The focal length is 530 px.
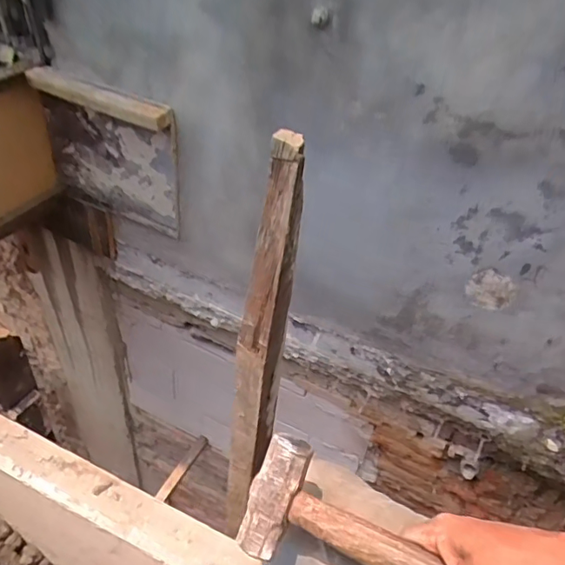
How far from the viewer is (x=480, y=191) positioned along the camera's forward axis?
3.380 ft

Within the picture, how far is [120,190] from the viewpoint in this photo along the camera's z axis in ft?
4.949

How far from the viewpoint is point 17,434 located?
0.597 metres

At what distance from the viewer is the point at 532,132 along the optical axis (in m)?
0.910

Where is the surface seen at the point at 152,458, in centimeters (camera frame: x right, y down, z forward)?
(-63.8, 86.4, 258.1)

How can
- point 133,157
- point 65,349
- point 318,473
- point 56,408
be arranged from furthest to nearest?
1. point 56,408
2. point 65,349
3. point 133,157
4. point 318,473

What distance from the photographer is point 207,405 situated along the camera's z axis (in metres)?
2.106

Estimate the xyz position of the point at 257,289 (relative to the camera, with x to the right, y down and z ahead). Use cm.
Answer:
(-3.0, 0.8, 63.3)

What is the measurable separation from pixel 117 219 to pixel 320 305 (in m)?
0.676

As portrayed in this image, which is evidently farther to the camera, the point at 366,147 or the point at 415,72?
the point at 366,147

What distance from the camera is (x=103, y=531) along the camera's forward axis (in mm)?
541

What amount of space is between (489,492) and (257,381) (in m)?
1.234

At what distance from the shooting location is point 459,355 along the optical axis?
1315 millimetres

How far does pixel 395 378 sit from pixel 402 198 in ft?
1.875

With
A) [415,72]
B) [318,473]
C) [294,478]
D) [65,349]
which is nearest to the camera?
[294,478]

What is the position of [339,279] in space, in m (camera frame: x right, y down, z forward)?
(0.143, -0.008, 1.321)

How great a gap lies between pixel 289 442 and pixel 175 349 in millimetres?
1582

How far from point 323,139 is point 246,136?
0.217 metres

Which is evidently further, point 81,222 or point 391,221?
point 81,222

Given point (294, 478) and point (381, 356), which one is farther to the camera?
point (381, 356)

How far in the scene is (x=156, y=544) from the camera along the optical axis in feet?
1.735

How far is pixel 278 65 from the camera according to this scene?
1.117 metres

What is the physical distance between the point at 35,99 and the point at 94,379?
4.512ft
